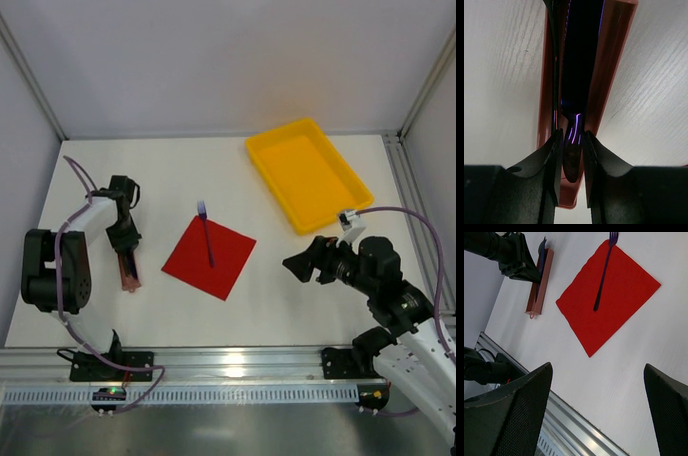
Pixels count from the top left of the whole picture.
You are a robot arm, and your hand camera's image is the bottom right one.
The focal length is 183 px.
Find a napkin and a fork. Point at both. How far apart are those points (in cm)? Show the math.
Napkin: pixel (623, 297), depth ≈ 36.4 cm
Fork: pixel (603, 274), depth ≈ 40.6 cm
Gap in the image plane ≈ 7.4 cm
Depth gap = 40.6 - 36.4 = 4.2 cm
Total distance = √(gap in the image plane² + depth gap²) = √(7.4² + 4.2²) = 8.5 cm
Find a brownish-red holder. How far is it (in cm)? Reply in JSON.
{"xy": [538, 283], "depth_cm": 53.2}
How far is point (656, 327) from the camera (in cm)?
31.4
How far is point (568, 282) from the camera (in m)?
0.47
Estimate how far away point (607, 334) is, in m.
0.37
